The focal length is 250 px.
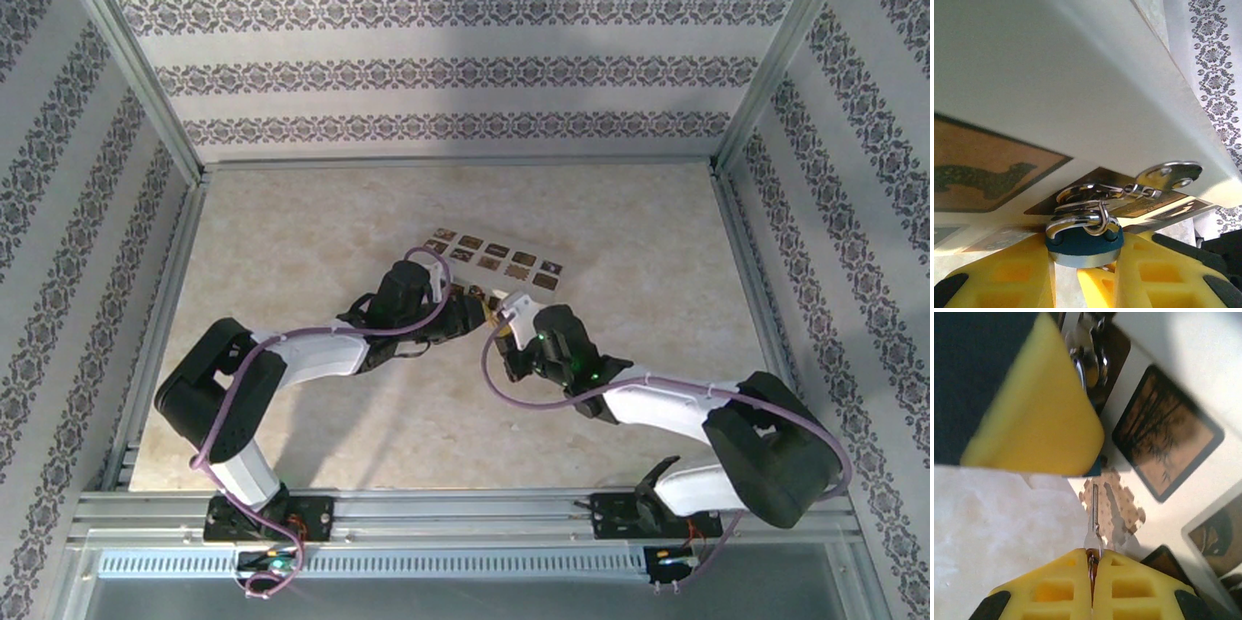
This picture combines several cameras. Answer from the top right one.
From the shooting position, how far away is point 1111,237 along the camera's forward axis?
8.3 centimetres

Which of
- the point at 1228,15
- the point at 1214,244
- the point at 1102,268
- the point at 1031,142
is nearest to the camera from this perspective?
the point at 1031,142

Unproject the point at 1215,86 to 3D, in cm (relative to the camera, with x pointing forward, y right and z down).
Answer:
(57.0, 28.6, -15.2)

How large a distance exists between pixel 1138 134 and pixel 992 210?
0.167 ft

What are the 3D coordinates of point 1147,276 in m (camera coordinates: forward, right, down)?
(0.063, 0.015, 0.031)

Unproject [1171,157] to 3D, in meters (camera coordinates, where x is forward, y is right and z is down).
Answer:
(0.070, 0.023, 0.001)

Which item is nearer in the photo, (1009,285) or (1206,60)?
(1009,285)

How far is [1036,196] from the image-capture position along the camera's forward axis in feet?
0.248

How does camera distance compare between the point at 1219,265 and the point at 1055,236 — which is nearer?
the point at 1055,236

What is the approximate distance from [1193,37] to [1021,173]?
2.095ft

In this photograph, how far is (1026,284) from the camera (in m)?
0.060

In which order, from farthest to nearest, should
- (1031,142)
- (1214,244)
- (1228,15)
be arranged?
1. (1228,15)
2. (1214,244)
3. (1031,142)

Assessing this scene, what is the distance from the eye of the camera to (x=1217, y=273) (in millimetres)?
66

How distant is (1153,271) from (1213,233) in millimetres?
641

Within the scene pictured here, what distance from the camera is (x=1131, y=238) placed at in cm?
8.6

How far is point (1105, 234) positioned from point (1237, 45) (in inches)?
23.83

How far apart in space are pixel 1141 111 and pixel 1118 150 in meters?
0.013

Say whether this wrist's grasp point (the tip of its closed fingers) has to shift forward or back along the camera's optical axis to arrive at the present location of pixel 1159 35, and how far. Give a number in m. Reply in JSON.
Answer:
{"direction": "forward", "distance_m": 0.407}

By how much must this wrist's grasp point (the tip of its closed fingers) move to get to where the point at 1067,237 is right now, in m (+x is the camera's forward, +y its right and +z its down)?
(-0.012, -0.005, -0.008)

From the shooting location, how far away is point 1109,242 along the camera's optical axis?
8.2 centimetres

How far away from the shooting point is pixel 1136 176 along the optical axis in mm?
78

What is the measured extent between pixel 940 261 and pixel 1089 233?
113 millimetres

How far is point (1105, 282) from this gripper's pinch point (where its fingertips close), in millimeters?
38

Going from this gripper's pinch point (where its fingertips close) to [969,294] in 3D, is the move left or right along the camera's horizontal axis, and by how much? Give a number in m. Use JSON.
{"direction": "left", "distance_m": 0.027}

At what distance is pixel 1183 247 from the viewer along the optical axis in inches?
5.12

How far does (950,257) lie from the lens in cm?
14.7

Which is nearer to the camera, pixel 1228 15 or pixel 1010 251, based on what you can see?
pixel 1010 251
